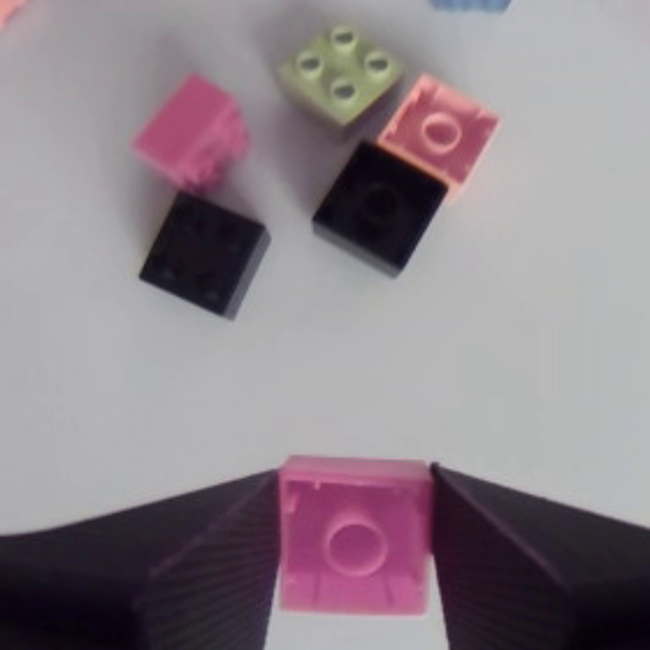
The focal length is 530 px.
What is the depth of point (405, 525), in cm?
9.6
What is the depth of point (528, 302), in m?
0.182
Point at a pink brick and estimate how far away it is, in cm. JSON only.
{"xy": [356, 500], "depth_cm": 9.5}
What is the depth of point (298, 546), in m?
0.096
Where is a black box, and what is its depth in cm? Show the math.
Pixel: (381, 203)
Endpoints: (336, 181), (423, 232)
Apparent span = √((423 − 336)² + (232 − 181)²) = 101 px
Actual span ≈ 3.1 cm
Depth = focal length × actual span ÷ apparent span = 530 × 3.1 ÷ 101 = 16.3 cm
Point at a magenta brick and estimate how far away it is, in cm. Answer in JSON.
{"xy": [191, 140], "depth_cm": 14.6}
